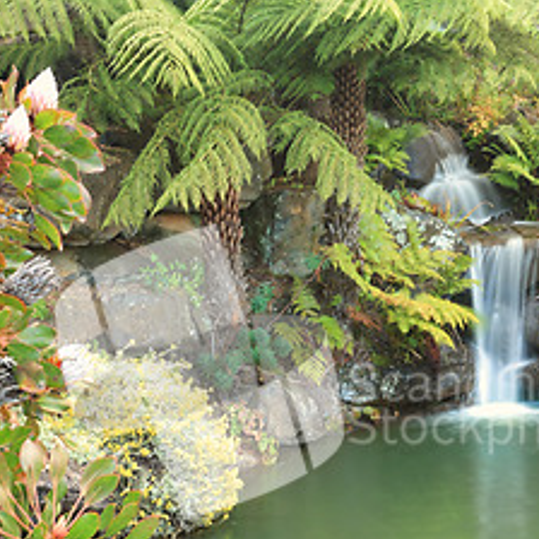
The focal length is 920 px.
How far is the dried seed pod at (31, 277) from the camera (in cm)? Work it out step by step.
Endpoints: (4, 291), (51, 260)
Real size: about 6.9 cm
Apparent size = sqrt((51 - 4)^2 + (291 - 260)^2) = 56 px
Distance = focal length * real size / apparent size = 920 * 6.9 / 56 = 113.4 cm
